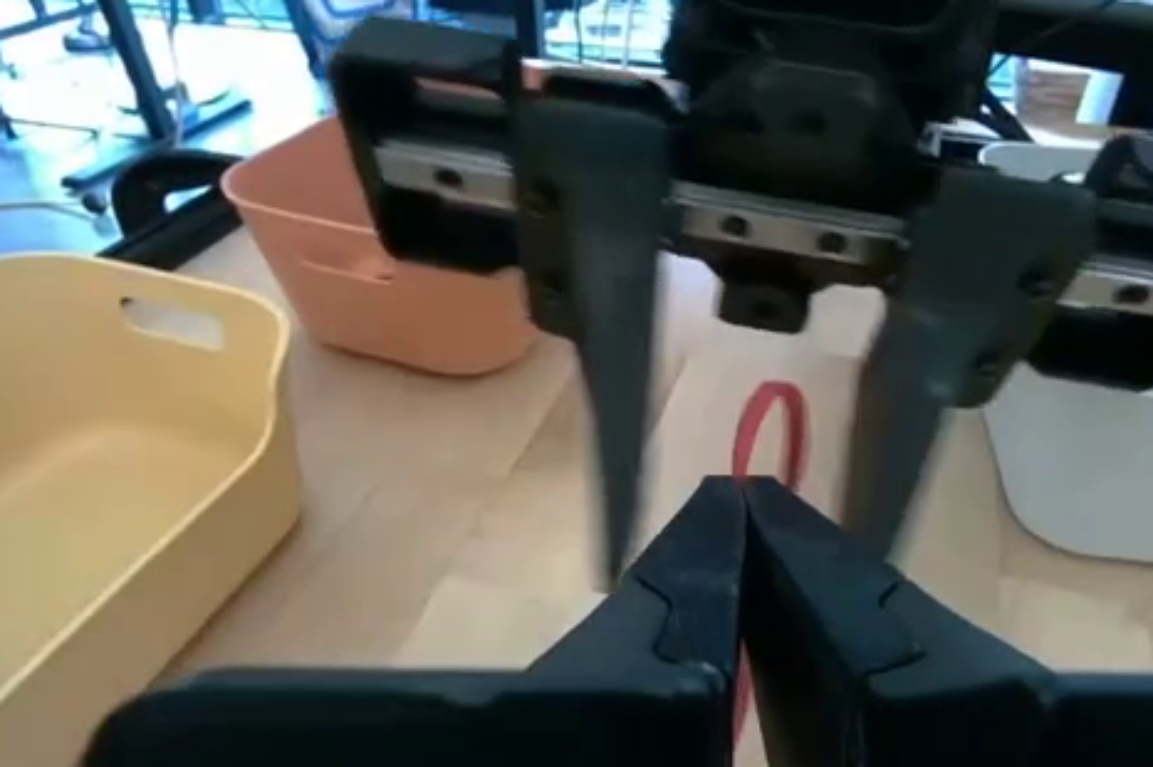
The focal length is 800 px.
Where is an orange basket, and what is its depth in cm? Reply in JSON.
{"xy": [416, 315], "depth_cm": 33.3}
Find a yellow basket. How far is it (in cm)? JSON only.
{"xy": [85, 456], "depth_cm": 31.5}
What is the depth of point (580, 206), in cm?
14.1
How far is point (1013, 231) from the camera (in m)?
0.137
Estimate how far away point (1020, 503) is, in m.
0.293
